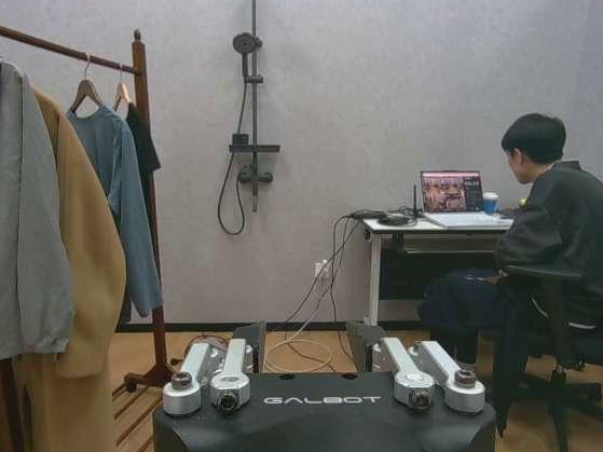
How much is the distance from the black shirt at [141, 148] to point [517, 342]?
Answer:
~4.9 ft
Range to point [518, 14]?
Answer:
~7.8 ft
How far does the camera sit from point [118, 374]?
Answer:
~6.8 ft
